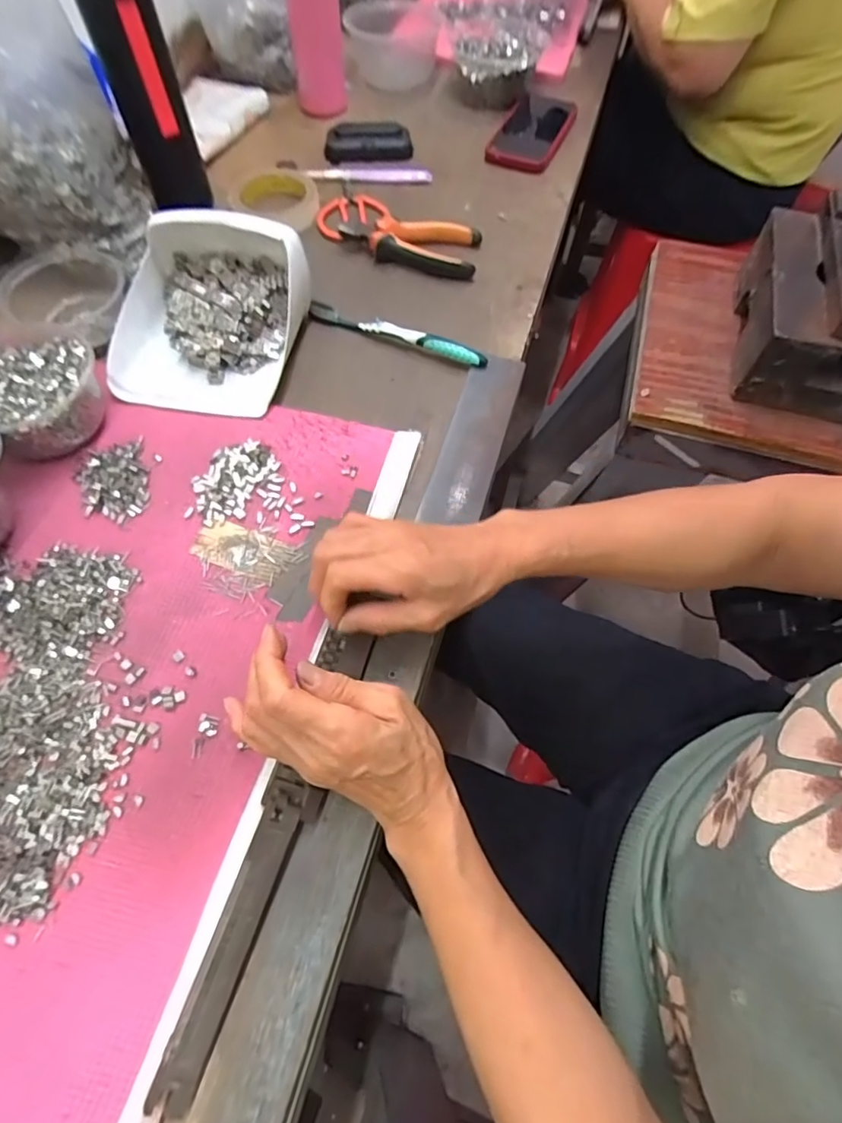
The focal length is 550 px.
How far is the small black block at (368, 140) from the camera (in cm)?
70.0
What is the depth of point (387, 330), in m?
0.53
